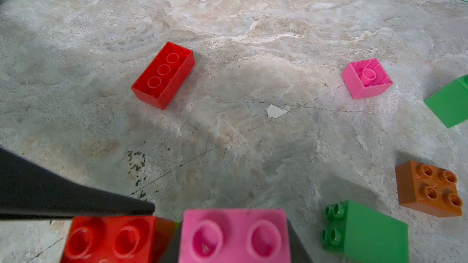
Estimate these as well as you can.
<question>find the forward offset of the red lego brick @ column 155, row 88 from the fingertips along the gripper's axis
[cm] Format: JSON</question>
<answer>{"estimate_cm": 12.0}</answer>
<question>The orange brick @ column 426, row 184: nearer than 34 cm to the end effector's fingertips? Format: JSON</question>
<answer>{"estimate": true}</answer>
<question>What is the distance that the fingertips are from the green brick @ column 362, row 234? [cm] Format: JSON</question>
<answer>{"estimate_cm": 10.0}</answer>
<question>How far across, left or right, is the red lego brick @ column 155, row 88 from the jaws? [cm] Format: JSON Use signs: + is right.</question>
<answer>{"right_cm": -7.3}</answer>
